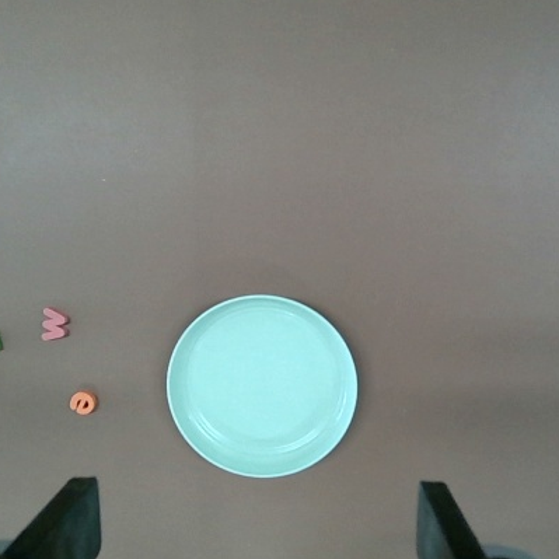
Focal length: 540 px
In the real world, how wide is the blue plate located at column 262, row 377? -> About 19.8 cm.
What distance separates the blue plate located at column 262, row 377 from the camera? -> About 58.2 cm.
